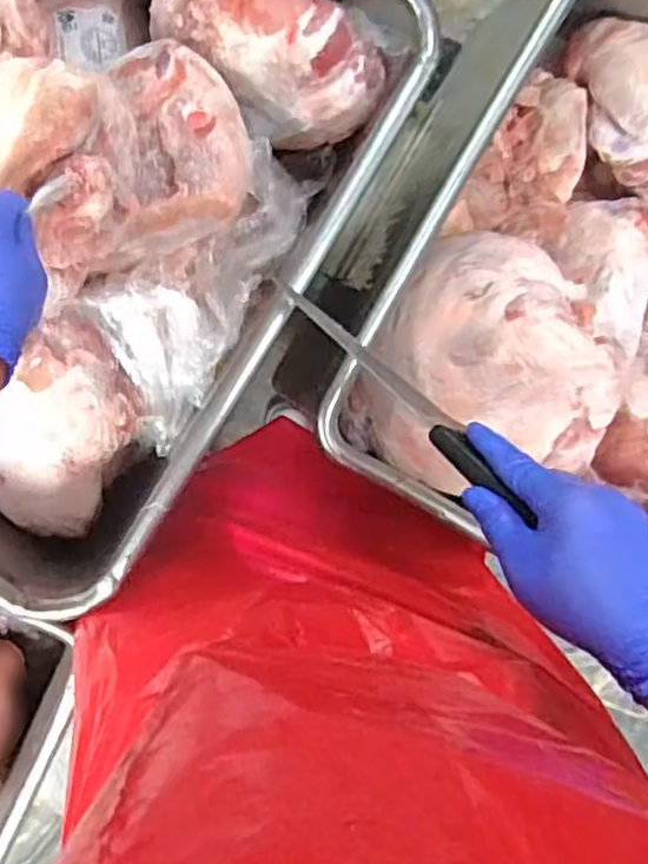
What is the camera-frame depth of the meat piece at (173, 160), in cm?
68.4
